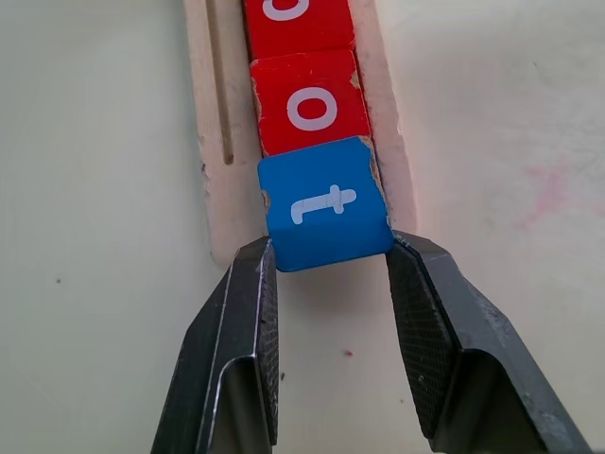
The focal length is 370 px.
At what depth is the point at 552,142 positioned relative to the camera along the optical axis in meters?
0.114

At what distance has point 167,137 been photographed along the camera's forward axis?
0.119 metres

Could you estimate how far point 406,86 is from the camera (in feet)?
0.388

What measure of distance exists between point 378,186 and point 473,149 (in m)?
0.042

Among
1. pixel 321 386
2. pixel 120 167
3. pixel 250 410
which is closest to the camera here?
pixel 250 410

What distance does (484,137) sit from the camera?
0.114 m

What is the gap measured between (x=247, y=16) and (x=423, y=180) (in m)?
0.074

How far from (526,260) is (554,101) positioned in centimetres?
5.2

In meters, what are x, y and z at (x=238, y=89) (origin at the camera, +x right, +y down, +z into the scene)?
(-0.018, -0.042, 0.115)

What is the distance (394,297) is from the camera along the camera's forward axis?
92mm

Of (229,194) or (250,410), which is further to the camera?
(229,194)

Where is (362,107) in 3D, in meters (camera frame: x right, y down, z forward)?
(0.018, -0.034, 0.106)

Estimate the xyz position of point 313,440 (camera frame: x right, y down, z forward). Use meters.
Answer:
(0.004, 0.052, 0.090)

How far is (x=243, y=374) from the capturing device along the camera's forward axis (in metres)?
0.060

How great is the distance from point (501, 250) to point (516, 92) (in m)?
0.051

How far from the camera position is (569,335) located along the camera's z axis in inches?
4.05

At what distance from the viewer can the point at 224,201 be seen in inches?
4.33

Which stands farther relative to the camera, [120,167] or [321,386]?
[120,167]

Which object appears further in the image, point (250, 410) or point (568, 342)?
point (568, 342)

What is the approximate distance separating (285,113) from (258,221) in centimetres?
3.2

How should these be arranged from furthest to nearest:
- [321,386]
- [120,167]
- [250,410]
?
[120,167] > [321,386] > [250,410]

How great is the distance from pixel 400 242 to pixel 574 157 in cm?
6.9

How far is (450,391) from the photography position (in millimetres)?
62
